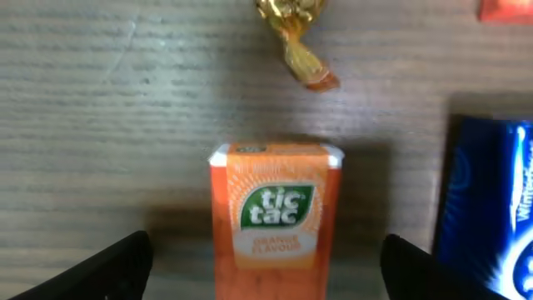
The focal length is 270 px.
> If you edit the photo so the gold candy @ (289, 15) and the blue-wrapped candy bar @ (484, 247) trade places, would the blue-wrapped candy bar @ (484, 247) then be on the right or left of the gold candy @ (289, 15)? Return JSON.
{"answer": "left"}
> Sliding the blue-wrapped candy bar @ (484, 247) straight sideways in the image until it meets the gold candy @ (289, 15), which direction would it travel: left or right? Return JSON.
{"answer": "left"}
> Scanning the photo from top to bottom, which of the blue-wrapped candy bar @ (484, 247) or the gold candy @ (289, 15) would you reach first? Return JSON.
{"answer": "the gold candy"}
